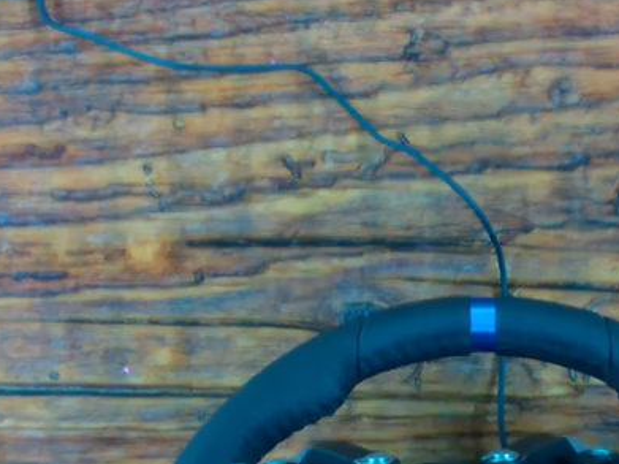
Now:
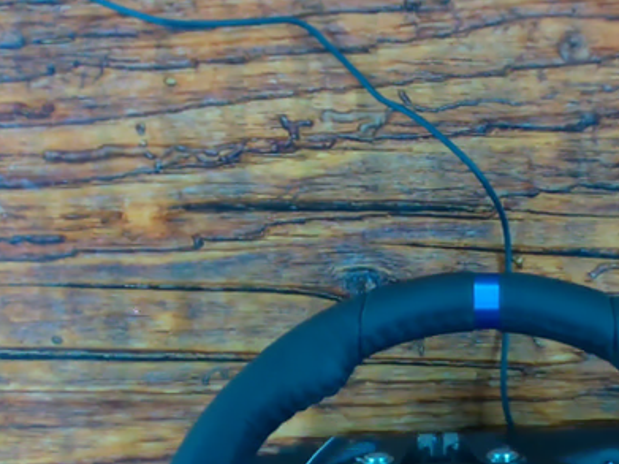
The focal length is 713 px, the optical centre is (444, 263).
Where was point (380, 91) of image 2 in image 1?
[380, 133]
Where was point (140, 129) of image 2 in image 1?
[147, 169]
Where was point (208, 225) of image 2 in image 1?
[209, 261]
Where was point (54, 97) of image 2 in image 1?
[66, 139]
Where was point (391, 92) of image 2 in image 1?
[391, 134]
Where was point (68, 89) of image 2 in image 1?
[80, 131]
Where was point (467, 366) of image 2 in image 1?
[465, 400]
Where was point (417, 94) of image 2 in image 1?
[415, 136]
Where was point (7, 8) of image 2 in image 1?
[26, 57]
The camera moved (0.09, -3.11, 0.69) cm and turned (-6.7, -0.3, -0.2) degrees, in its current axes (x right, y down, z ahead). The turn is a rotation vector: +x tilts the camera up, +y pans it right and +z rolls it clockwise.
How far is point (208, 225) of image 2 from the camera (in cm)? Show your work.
Same point in image 1: (209, 261)
Lens distortion: small
Without the rotation = (209, 261) rotated by (6.7, 0.3, 0.2) degrees = (212, 176)
Disparity in y = 176 - 225 = -49 px
Pixels from centre = 176 - 263 = -87 px
Depth = (focal length * move down - pixels from centre * move ahead) / disparity = (713 * (-3.11) - (-87) * 0.69) / (-49) = (-2217.43 - (-60.03)) / (-49) = -2157.4 / (-49) = 44.0 cm
